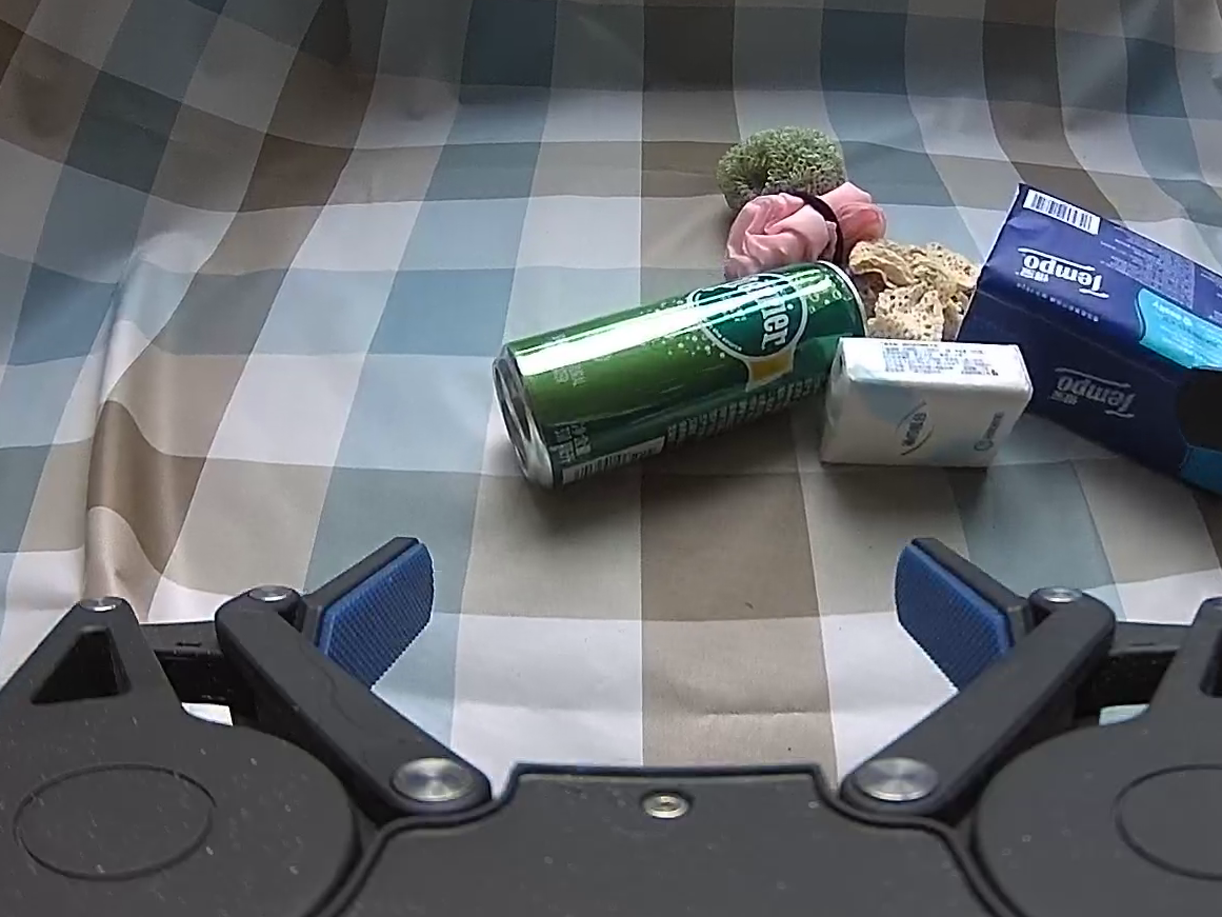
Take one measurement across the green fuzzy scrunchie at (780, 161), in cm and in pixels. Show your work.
True size ≈ 6.5 cm
Edge pixels: (715, 177), (841, 153)
Size in the image = √((841 − 715)² + (177 − 153)²) = 128 px
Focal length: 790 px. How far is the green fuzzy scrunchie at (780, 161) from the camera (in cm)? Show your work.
Distance = focal length × true size ÷ size in the image = 790 × 6.5 ÷ 128 = 40.1 cm
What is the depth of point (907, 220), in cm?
42.6
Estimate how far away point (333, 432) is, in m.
0.31
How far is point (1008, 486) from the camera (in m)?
0.30
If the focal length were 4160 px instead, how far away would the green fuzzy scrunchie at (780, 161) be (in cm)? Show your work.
Distance = focal length × true size ÷ size in the image = 4160 × 6.5 ÷ 128 = 211.2 cm
